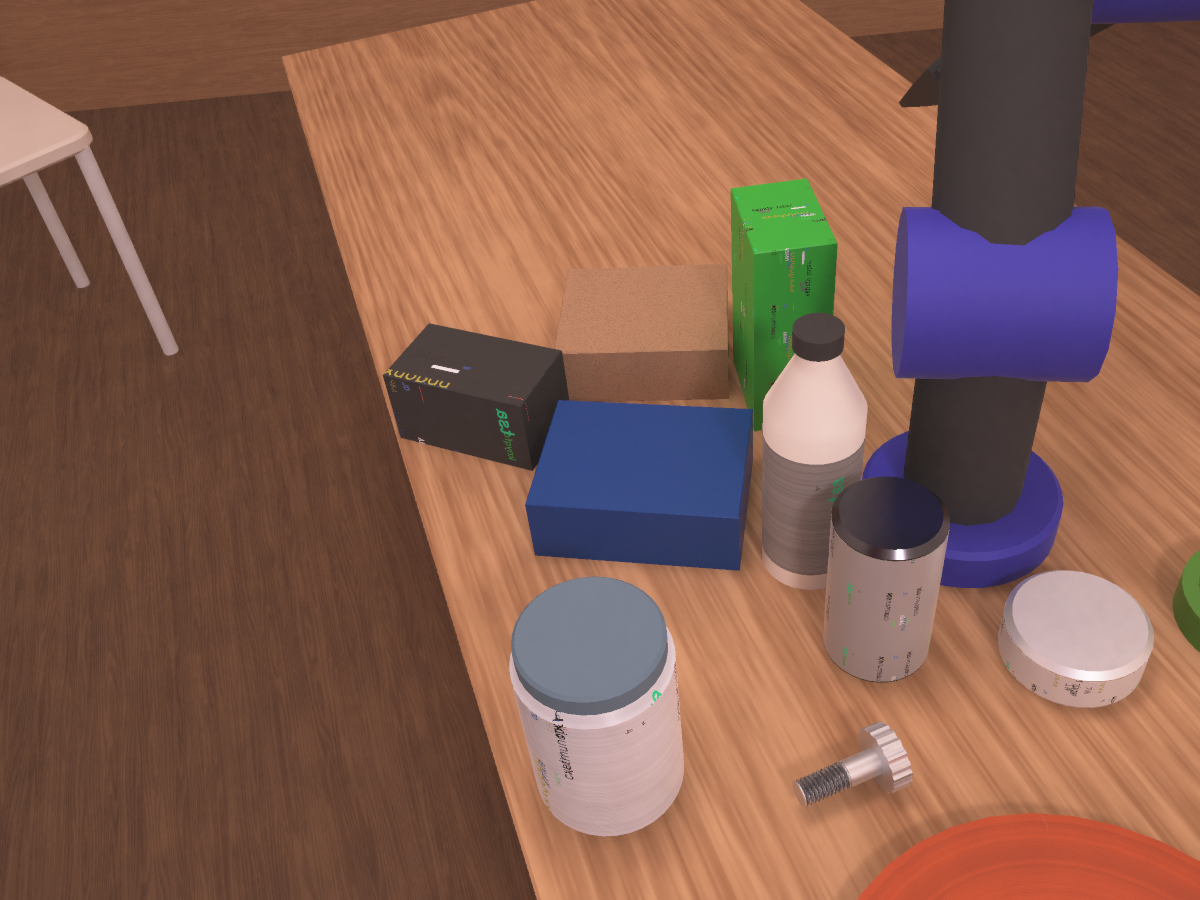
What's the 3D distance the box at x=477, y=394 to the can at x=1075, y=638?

Close to 44.0 cm.

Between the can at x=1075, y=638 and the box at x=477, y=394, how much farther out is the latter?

Roughly 17.1 cm farther from the camera.

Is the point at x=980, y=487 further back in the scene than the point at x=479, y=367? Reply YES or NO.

NO

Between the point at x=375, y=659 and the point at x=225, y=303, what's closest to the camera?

the point at x=375, y=659

